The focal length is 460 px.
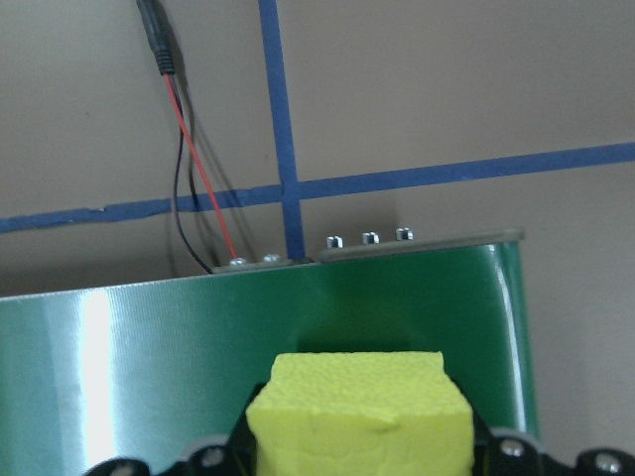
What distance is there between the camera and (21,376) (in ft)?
0.626

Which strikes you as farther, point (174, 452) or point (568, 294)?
point (568, 294)

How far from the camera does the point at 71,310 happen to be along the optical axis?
19.0 centimetres

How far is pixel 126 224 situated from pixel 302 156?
0.348 feet

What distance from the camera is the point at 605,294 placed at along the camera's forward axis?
0.784 ft

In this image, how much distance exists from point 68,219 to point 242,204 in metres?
0.100

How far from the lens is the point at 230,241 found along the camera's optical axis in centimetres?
25.3

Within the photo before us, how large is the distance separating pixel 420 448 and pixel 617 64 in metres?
0.231

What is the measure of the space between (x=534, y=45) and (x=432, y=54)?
5.4 cm

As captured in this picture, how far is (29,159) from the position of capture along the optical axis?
0.263 metres

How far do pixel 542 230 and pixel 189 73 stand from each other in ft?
0.693

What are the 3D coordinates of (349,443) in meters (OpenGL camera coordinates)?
(0.008, -0.055, -0.122)

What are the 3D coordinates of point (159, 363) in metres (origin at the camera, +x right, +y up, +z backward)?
(-0.066, -0.052, -0.187)

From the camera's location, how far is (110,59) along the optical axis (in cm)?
26.2

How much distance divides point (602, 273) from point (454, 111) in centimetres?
11.5

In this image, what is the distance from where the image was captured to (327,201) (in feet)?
0.821

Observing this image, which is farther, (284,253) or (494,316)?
(284,253)

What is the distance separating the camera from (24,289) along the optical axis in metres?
0.261

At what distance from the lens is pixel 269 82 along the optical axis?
255 mm

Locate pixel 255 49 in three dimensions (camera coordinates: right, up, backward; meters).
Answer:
(-0.037, 0.105, -0.256)

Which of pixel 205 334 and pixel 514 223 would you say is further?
pixel 514 223
